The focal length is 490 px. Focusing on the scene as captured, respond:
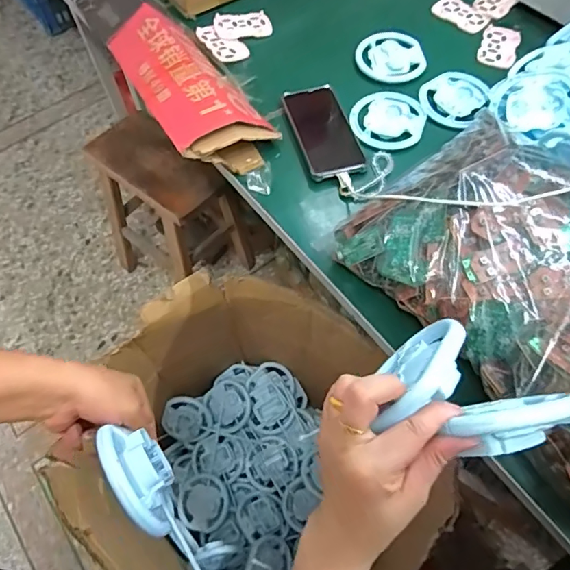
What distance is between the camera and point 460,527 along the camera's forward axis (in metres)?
1.16

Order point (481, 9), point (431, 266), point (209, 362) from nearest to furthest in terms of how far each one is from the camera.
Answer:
point (431, 266), point (481, 9), point (209, 362)

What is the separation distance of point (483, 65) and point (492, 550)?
3.365ft

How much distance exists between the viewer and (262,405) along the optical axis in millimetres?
1001

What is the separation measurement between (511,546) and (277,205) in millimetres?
1010

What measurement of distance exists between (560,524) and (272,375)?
65.0cm

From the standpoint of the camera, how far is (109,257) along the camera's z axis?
1.47 meters

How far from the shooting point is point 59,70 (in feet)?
6.29

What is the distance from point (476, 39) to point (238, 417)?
809 millimetres

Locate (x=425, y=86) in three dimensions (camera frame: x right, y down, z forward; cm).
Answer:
(20.7, -29.3, 72.1)

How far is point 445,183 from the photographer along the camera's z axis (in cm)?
51.3

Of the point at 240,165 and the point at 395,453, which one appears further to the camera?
the point at 240,165

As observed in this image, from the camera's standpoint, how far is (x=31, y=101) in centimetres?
178.1

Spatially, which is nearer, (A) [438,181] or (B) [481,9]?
(A) [438,181]

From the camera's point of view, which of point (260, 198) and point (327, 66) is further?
point (327, 66)

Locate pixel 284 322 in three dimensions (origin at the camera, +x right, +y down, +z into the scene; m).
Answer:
(-0.001, 0.066, 0.859)

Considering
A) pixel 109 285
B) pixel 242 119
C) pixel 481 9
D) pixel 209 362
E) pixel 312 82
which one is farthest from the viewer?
pixel 109 285

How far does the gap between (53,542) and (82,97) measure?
1441 millimetres

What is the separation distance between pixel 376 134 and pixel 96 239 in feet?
3.53

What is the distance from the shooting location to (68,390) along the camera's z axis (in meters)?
0.39

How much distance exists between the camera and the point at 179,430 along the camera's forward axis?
0.98 meters

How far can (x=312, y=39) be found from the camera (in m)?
0.77

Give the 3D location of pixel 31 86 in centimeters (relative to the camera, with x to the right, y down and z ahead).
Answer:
(-94.6, -74.1, 182.3)
